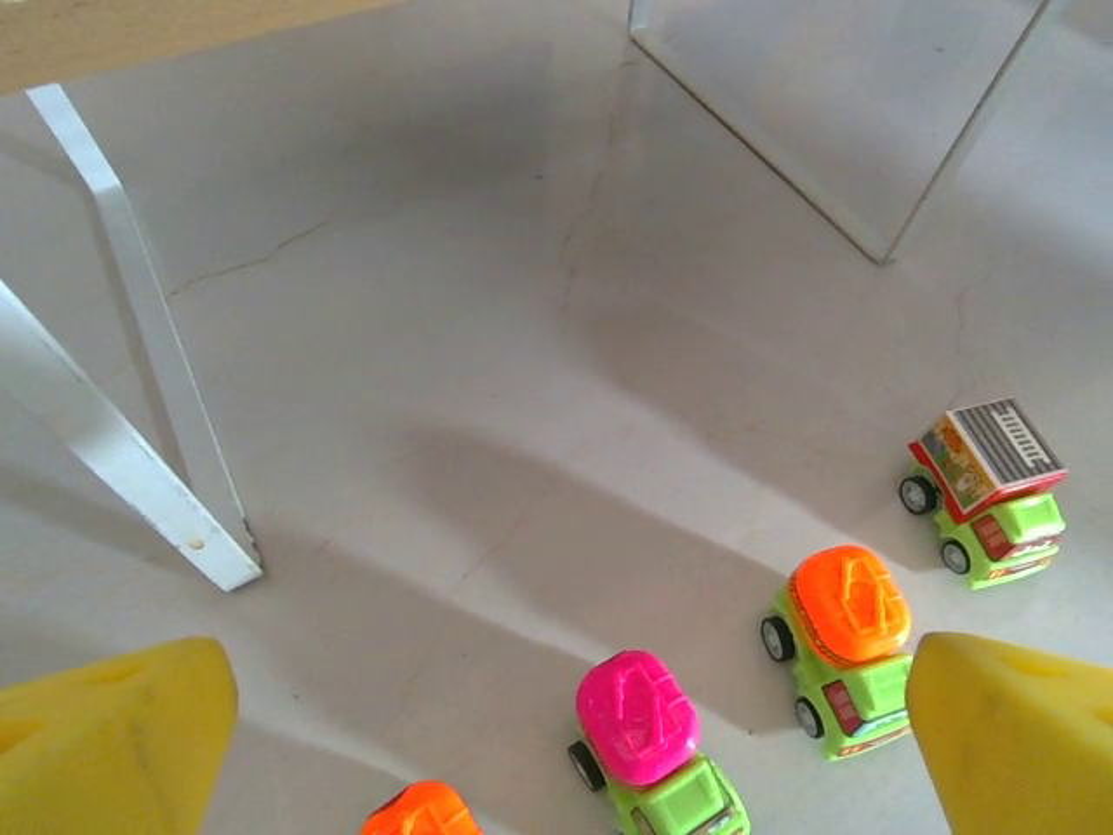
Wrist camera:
If a zoomed-in crop is centered on the magenta-topped car located at (635, 752) and I want it on the orange-topped car located at (840, 618) instead, which way do I slide the crop, right or left? right
If the robot clears objects from left to right in the image, which does it pick first, the orange-topped car located at (840, 618) or the magenta-topped car located at (635, 752)? the magenta-topped car
